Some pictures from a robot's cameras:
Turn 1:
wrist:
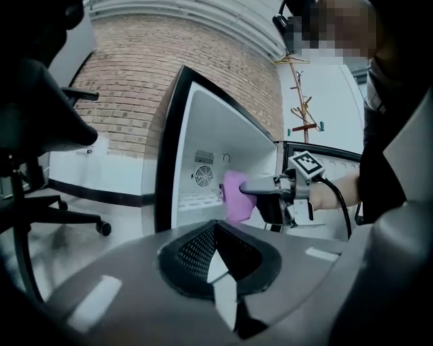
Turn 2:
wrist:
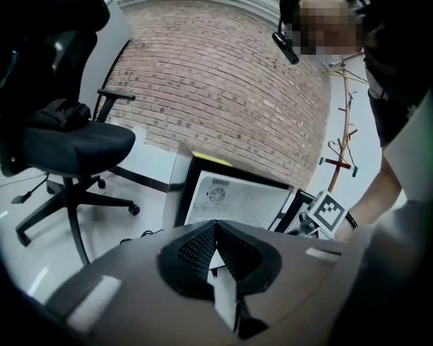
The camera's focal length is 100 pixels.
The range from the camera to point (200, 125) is thirty inches.
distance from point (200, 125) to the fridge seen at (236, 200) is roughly twenty-five inches
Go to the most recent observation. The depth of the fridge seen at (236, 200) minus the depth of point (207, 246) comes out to seventeen inches.
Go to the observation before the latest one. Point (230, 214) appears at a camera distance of eight inches.
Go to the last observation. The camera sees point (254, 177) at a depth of nine inches.
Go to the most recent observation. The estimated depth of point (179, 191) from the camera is eight inches.
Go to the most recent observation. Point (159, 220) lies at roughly twenty-one inches from the camera.
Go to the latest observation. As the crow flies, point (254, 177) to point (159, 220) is twenty-four inches.
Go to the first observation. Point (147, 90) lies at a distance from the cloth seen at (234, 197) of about thirty-nine inches.
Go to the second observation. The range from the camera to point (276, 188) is twelve inches.
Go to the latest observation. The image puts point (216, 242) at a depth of four inches.
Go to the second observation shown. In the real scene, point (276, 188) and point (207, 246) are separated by eleven inches, point to point.
